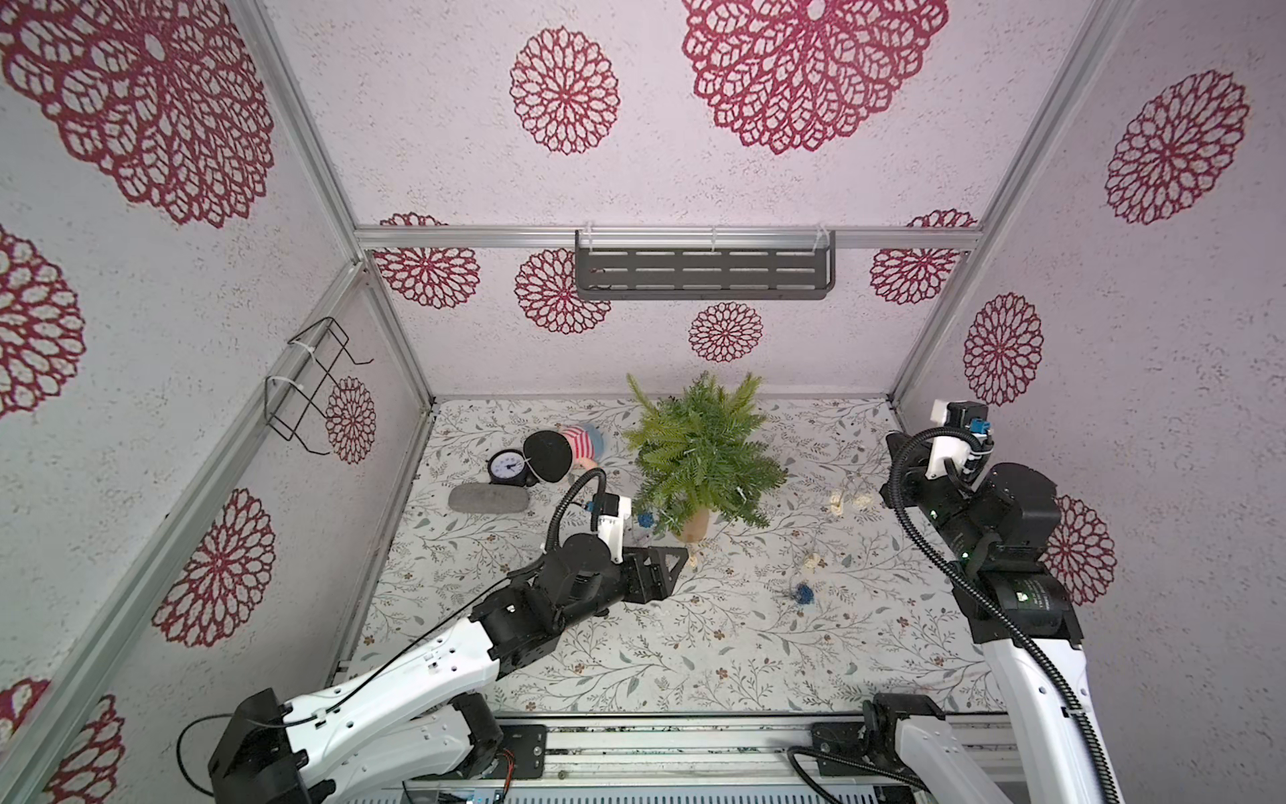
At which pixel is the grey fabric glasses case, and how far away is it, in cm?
(475, 498), 101.8 cm
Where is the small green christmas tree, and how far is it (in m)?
(700, 455), 0.749 m
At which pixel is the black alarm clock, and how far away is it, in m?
(505, 466), 1.072 m
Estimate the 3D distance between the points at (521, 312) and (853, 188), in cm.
69.4
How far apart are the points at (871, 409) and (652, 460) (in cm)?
73.8
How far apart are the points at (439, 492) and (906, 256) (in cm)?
107.9
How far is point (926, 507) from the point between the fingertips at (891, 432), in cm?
12.9
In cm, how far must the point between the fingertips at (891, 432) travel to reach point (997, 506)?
20.7
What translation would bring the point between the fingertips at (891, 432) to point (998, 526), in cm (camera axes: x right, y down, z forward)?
1.1, 9.7, -18.6
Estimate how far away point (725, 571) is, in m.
0.95
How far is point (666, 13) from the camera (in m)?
0.71
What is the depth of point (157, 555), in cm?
55.6
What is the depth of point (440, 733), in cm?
60.5
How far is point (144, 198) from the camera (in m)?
0.56
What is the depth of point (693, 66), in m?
0.75
